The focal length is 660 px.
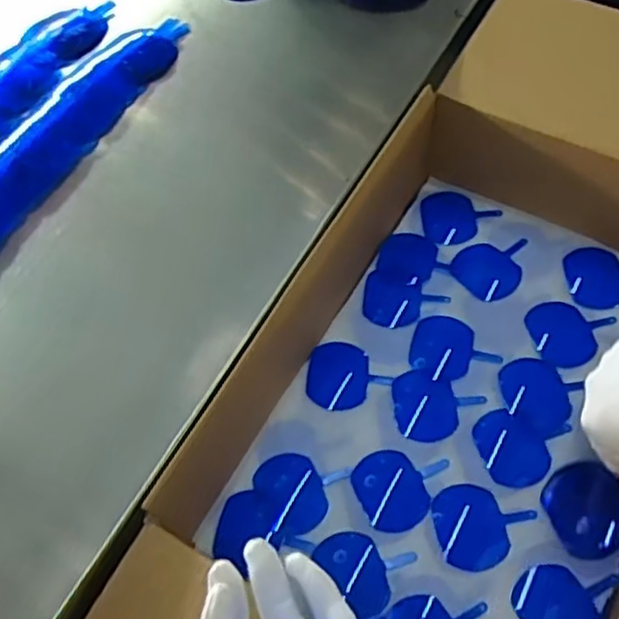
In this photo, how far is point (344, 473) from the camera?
495mm

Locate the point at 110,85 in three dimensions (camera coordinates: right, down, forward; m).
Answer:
(-0.162, -0.182, 0.536)

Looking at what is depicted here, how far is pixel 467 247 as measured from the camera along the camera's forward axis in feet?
1.91

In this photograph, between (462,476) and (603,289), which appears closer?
(462,476)

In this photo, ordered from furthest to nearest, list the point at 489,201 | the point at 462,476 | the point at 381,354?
the point at 489,201 > the point at 381,354 > the point at 462,476

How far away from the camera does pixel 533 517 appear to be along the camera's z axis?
0.47 m

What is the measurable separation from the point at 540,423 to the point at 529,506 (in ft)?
0.21

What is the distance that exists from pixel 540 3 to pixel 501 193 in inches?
7.16

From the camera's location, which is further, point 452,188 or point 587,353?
point 452,188

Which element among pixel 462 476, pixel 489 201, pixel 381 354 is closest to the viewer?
pixel 462 476

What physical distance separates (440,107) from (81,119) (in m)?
0.29

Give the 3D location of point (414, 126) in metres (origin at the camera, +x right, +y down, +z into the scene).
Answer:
(0.088, -0.152, 0.548)

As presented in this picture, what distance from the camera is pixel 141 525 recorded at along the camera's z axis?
380 millimetres

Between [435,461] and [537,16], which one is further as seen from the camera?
[537,16]

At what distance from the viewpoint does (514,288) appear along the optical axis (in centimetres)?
56.1

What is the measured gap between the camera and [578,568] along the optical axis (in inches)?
17.55

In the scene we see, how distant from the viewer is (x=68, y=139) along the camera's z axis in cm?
51.2

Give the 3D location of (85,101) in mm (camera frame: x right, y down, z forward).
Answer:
(-179, -166, 524)

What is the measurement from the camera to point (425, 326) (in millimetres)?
554

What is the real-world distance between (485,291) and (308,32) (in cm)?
27.0

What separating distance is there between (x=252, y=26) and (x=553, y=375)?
0.39m

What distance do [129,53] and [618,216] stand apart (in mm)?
425

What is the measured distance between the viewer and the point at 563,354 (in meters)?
0.53
